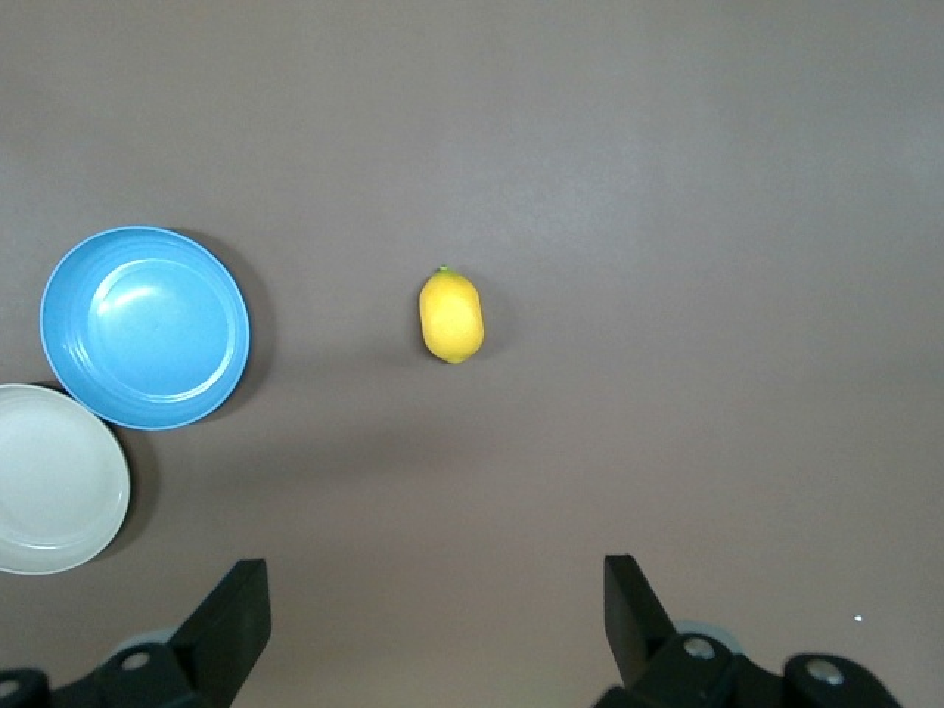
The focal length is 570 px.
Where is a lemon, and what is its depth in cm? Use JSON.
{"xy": [452, 316], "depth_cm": 51.5}
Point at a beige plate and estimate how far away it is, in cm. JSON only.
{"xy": [52, 480], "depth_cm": 57.4}
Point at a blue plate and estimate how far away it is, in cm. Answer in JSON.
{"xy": [145, 328], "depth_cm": 55.7}
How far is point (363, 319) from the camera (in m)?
0.573
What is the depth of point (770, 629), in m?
0.638
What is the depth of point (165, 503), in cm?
59.3
